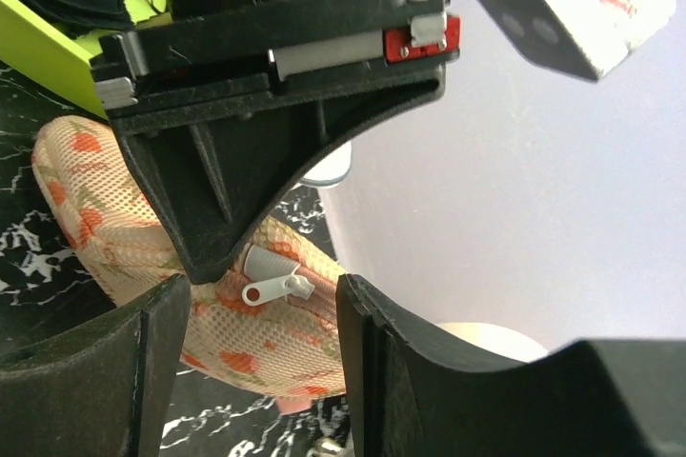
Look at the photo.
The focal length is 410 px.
Determine whether the bag at pixel (262, 343) is within 3 inches of the end-effector fingertips.
yes
